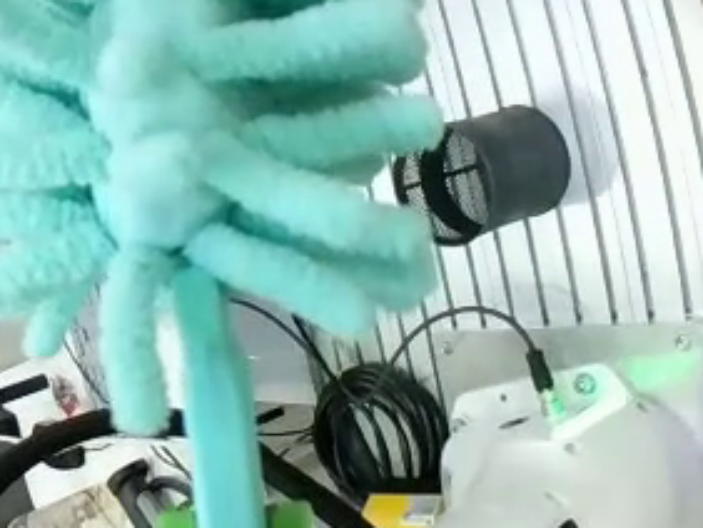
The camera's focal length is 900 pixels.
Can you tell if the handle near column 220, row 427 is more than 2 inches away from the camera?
Yes
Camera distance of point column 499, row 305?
About 0.695 meters
